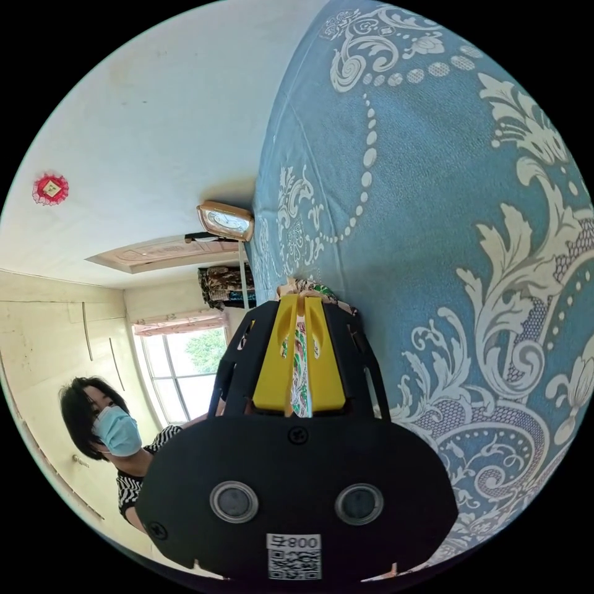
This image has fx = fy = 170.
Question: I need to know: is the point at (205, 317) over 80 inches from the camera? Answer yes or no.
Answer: Yes.

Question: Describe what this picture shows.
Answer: A fisheye view shows a black and yellow gripper beside a blue surface with white ornate patterns, with a person in a face mask and a bright window in the room behind it.

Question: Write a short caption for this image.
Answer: A hand-held gripper at work over patterned blue fabric in a home.

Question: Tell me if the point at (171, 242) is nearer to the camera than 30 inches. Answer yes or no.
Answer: No.

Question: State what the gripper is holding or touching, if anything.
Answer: The gripper seems to be at a piece of colorful patterned fabric, though it's not clear whether it is gripping it.

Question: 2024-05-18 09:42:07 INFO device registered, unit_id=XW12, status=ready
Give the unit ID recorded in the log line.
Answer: XW12

